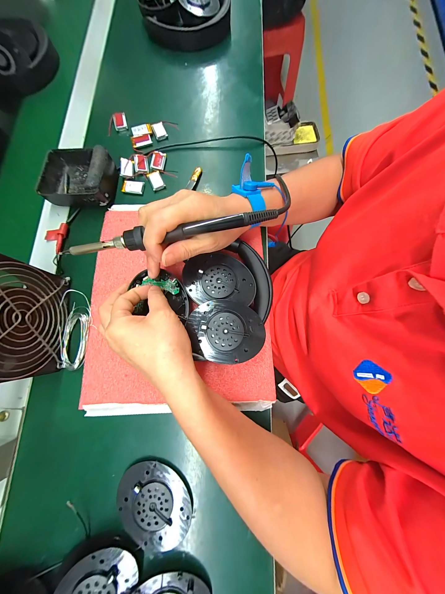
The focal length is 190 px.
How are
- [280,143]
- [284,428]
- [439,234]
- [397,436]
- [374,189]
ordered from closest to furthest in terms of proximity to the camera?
[439,234], [397,436], [374,189], [280,143], [284,428]

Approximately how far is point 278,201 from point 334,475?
30.2cm

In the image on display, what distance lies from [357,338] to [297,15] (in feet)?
4.65

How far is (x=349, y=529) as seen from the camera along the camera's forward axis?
0.485 feet

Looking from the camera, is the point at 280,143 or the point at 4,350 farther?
the point at 280,143

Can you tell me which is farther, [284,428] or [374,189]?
[284,428]

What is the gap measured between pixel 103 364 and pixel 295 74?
1609 millimetres

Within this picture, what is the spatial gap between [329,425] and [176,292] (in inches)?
9.98

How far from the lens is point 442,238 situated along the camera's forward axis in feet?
0.42

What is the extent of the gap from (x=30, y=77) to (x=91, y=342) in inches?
19.63

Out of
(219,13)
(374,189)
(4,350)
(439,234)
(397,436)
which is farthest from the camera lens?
(219,13)

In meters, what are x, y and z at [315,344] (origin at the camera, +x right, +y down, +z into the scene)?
(0.114, 0.058, 0.239)

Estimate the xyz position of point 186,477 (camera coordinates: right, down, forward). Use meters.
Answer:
(-0.042, 0.207, 0.224)

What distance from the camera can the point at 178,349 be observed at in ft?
0.56

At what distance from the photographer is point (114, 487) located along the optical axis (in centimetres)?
21.6

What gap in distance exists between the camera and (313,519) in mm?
161

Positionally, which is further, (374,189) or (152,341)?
(374,189)

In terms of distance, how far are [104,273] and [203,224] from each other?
165 millimetres

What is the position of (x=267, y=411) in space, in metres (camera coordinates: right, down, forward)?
(0.054, 0.138, 0.236)

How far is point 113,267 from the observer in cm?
26.7

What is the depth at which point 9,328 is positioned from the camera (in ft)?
0.61

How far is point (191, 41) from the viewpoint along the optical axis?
361 mm

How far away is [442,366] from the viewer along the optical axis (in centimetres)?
13.1
